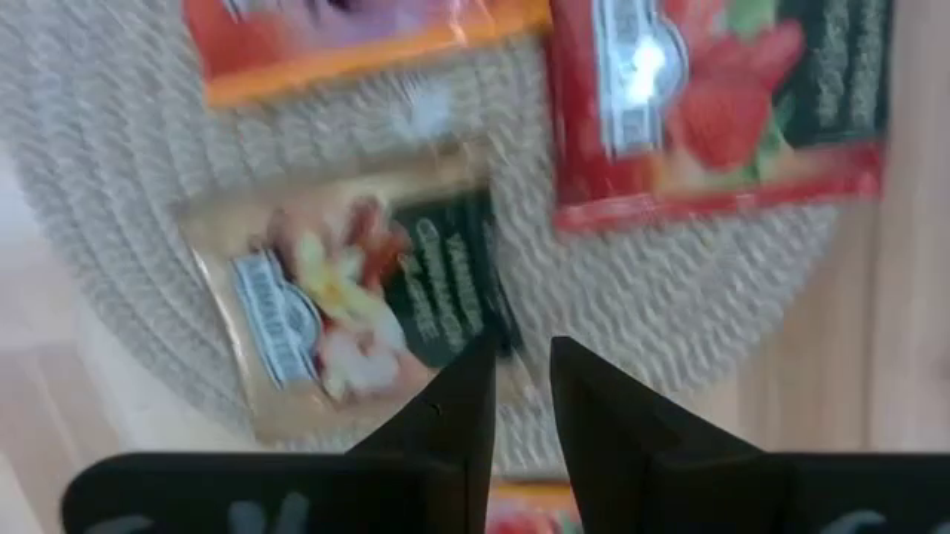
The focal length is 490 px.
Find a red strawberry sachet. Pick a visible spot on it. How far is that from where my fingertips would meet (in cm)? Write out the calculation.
Where the fingertips would meet: pixel (523, 351), depth: about 10.9 cm
Red strawberry sachet: pixel (720, 94), depth: about 10.0 cm
Forward = object depth - fingertip depth = 10.0 - 10.9 = -0.9 cm
Right of the fingertips: about 4.0 cm
Down from the fingertips: about -5.5 cm
Total distance = sqrt(forward^2 + right^2 + down^2) = sqrt((-0.9)^2 + 4.0^2 + (-5.5)^2) = 6.9 cm
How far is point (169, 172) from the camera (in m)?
0.12
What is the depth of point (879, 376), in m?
0.13
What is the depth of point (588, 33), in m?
0.10
